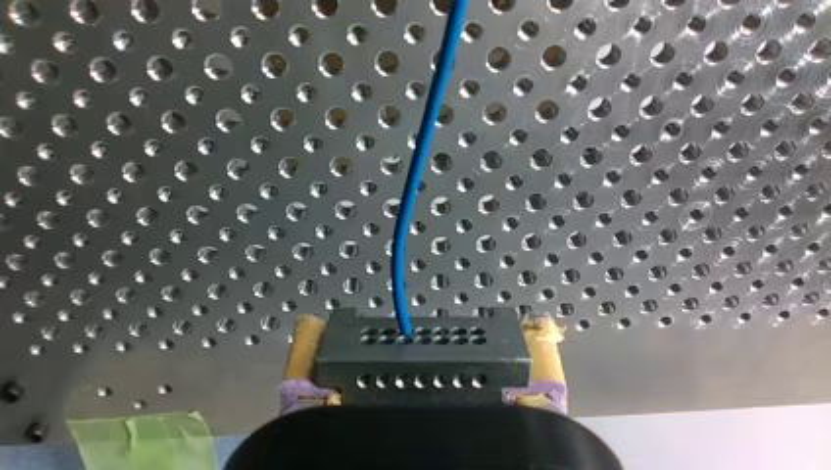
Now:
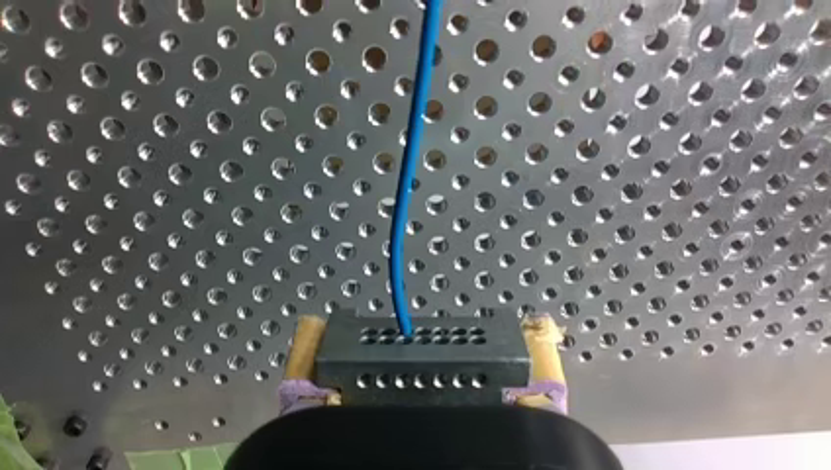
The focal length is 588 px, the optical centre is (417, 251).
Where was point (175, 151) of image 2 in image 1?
[112, 98]
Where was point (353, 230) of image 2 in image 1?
[304, 189]
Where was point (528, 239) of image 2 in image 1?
[486, 204]
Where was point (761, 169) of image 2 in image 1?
[722, 136]
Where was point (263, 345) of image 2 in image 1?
[211, 310]
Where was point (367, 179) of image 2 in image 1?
[318, 134]
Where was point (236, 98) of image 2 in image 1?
[176, 42]
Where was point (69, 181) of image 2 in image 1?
out of view
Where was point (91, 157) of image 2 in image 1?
[22, 103]
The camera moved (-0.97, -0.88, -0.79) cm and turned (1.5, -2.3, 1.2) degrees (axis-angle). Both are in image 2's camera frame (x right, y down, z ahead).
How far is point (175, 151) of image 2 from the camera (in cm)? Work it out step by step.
Same point in image 1: (112, 98)
Lens distortion: small
Without the rotation = (112, 98) rotated by (-1.5, 2.3, -1.2) degrees = (140, 123)
Disparity in x = 140 - 175 = -35 px
Pixels from centre = 140 - 417 = -277 px
Depth = (focal length * move right - pixels from centre * move ahead) / disparity = (588 * (-0.97) - (-277) * (-0.79)) / (-35) = (-570.36 - 218.83) / (-35) = -789.19 / (-35) = 22.5 cm
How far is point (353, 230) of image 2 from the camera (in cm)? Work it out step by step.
Same point in image 1: (304, 189)
Lens distortion: small
Without the rotation = (304, 189) rotated by (-1.5, 2.3, -1.2) degrees = (327, 207)
Disparity in x = 327 - 353 = -26 px
Pixels from centre = 327 - 417 = -90 px
Depth = (focal length * move right - pixels from centre * move ahead) / disparity = (588 * (-0.97) - (-90) * (-0.79)) / (-26) = (-570.36 - 71.1) / (-26) = -641.46 / (-26) = 24.7 cm
